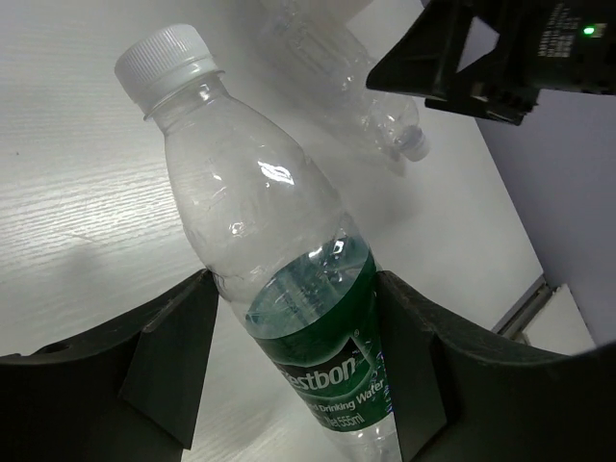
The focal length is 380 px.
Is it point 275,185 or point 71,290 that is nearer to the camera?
point 275,185

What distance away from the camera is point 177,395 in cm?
10.5

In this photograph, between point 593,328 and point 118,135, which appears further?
point 593,328

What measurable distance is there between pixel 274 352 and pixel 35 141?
0.629ft

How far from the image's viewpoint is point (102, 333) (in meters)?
0.086

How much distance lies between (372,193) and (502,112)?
14.4 centimetres

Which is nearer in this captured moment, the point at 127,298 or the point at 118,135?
the point at 127,298

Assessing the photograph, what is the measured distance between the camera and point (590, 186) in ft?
1.791

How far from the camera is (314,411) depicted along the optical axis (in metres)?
0.160

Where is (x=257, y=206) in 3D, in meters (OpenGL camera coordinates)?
(-0.018, 0.010, -0.124)

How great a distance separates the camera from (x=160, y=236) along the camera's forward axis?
24.3 cm

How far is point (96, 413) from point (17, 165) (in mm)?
201

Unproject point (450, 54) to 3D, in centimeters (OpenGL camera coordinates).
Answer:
(8.9, 11.6, -23.8)

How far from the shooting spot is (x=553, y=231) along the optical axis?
1.952ft

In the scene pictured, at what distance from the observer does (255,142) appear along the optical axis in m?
0.128

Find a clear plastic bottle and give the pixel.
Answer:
(261, 202)

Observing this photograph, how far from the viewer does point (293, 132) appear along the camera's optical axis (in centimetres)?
34.3

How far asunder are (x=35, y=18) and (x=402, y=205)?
343 mm
